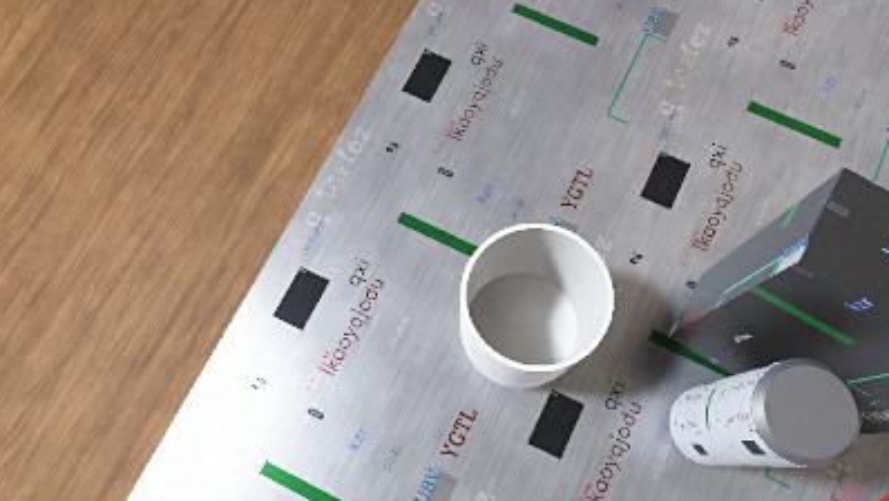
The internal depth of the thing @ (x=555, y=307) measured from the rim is 90 millimeters.
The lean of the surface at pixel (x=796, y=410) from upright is 90°.
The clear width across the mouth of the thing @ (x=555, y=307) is 82 millimeters.
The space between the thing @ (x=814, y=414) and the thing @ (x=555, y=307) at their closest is 73 millimeters.
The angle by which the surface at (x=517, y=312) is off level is 0°.
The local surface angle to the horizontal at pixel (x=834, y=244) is 0°.
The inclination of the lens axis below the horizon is 72°.
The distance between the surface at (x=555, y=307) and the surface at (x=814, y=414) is 187 millimeters.
